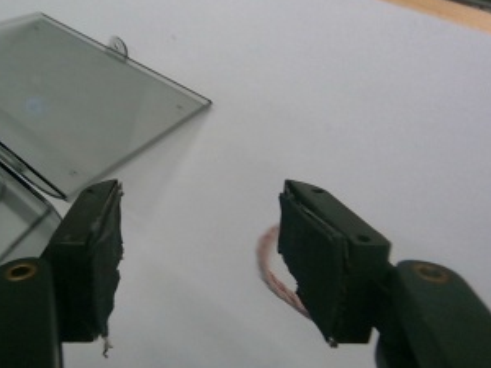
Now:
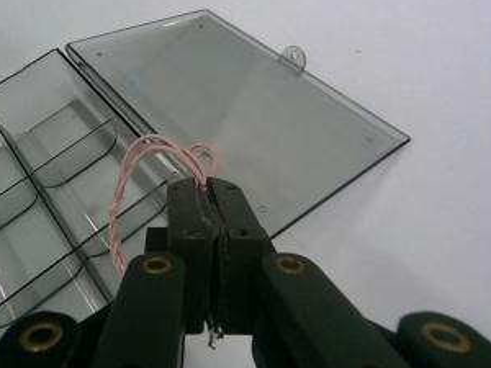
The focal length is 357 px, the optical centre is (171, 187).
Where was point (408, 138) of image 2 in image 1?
[209, 101]
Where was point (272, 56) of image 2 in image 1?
[101, 48]
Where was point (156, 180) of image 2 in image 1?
out of view
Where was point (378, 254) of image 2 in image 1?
[189, 198]
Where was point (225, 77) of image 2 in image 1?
[58, 71]
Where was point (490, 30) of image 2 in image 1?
[269, 11]
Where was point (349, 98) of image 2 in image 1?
[165, 76]
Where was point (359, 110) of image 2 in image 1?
[173, 84]
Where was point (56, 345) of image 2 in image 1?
on the gripper
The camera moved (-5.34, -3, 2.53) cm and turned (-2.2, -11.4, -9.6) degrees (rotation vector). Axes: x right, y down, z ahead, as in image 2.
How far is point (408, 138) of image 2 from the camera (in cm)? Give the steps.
In image 1: (209, 101)
Lens distortion: small
Without the rotation = (209, 101) rotated by (2.2, 11.4, 9.6) degrees = (300, 96)
Disparity in x = 300 − 408 = -108 px
Pixels from centre = 300 − 171 = 129 px
Depth = (focal length × move right − pixels from centre × move ahead) / disparity = (357 × (-5.34) − 129 × 2.53) / (-108) = (-1906.38 − 326.37) / (-108) = -2232.75 / (-108) = 20.7 cm
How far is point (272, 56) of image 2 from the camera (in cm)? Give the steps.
In image 1: (101, 48)
Lens distortion: small
Without the rotation = (101, 48) rotated by (2.2, 11.4, 9.6) degrees = (197, 30)
Disparity in x = 197 − 272 = -75 px
Pixels from centre = 197 − 171 = 26 px
Depth = (focal length × move right − pixels from centre × move ahead) / disparity = (357 × (-5.34) − 26 × 2.53) / (-75) = (-1906.38 − 65.78) / (-75) = -1972.16 / (-75) = 26.3 cm
